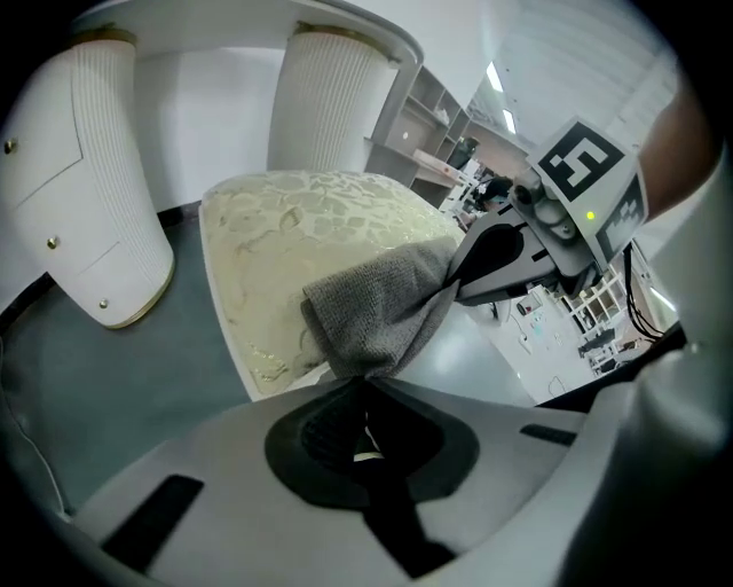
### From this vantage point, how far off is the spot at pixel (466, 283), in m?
approximately 0.155 m

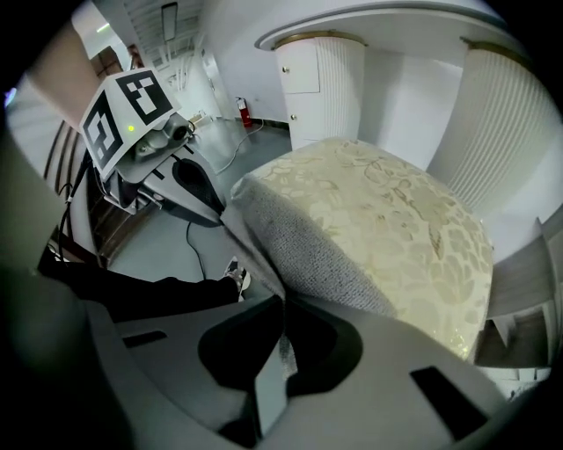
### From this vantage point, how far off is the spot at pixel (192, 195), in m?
approximately 0.129 m

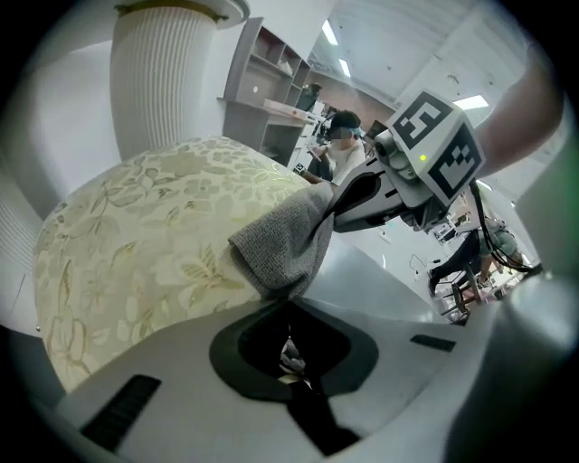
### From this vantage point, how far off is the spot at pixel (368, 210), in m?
approximately 0.138 m

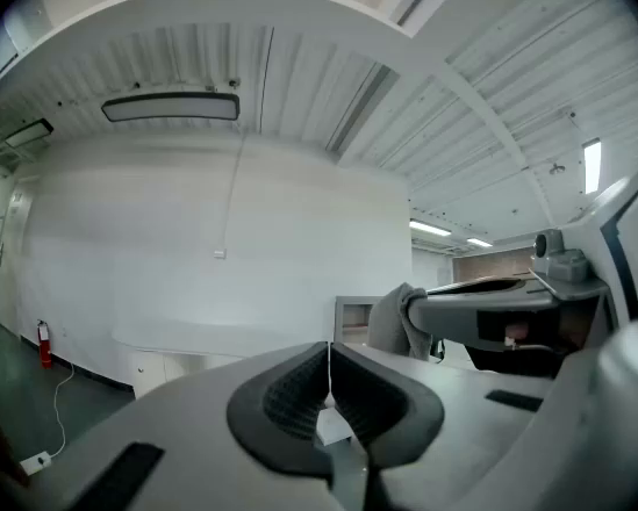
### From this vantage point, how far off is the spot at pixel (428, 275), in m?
approximately 4.875 m

